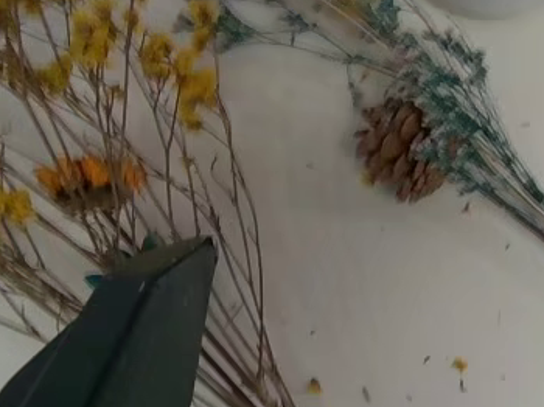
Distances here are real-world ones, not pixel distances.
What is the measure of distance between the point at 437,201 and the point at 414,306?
0.044 metres

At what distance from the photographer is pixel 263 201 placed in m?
0.253

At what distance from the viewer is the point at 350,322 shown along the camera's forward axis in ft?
0.768

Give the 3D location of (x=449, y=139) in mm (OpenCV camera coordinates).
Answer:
(64, -24, 218)

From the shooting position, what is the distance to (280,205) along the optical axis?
251mm

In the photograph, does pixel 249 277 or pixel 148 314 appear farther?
pixel 249 277

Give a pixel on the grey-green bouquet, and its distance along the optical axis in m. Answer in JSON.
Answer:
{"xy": [418, 131], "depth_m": 0.226}

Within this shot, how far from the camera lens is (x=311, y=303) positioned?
23.8 centimetres

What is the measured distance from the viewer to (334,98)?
26.2 cm

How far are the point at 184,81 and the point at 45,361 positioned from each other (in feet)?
0.610

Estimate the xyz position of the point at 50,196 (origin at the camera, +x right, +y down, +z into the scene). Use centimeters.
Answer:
(-8.2, -0.3, 24.3)

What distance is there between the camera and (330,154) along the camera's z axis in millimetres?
256

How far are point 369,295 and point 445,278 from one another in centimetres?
3.1

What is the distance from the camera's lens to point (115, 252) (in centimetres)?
23.8

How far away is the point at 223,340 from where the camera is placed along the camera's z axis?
0.236 m

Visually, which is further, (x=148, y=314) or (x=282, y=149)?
(x=282, y=149)

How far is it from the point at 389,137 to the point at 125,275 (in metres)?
0.168
